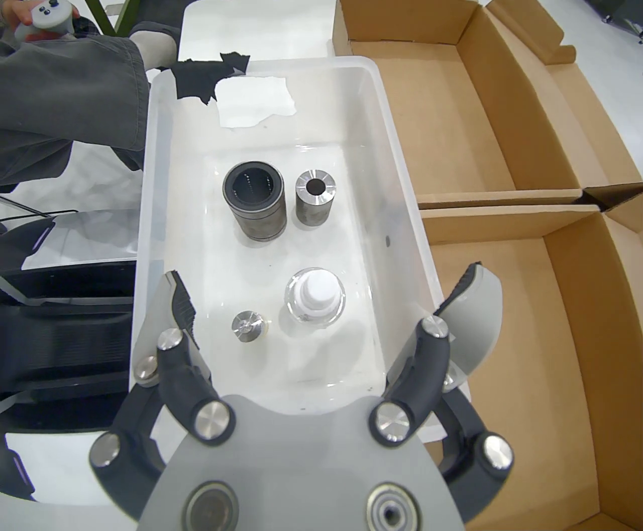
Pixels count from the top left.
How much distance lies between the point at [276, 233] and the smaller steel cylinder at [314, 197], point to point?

~58 millimetres

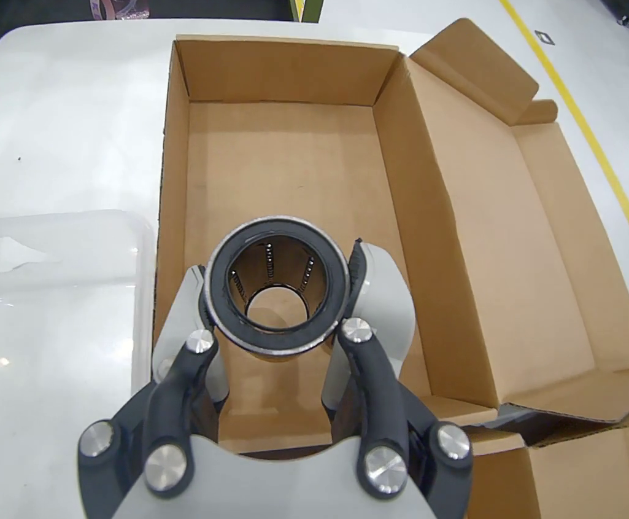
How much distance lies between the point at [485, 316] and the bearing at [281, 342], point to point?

~170 millimetres

